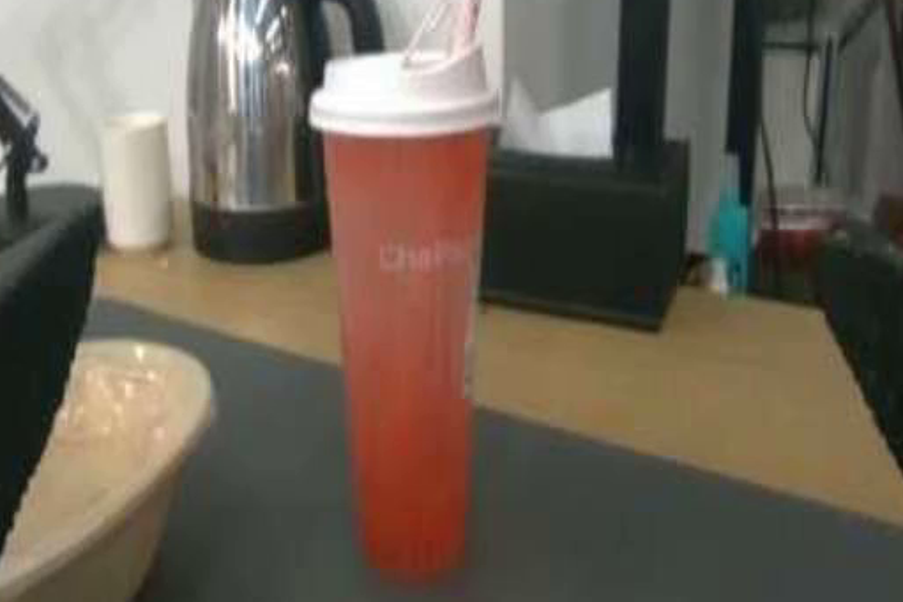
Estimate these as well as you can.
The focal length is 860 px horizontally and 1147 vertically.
how wide the cup seen at (129, 140) is?
6.4 centimeters
Give me the range from the camera to the cup seen at (129, 140).
84.2 centimeters
Compute the depth of the beige bowl in camera coordinates.
34.5 centimeters
Judging from the image, how far is the cup seen at (129, 140) from the beige bowl seen at (76, 558)?
54.0 centimeters
